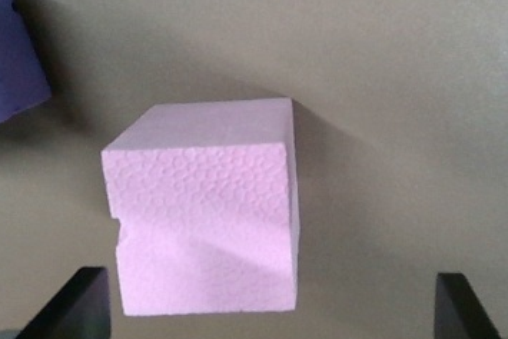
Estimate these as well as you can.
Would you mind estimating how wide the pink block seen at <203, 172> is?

6.1 centimeters

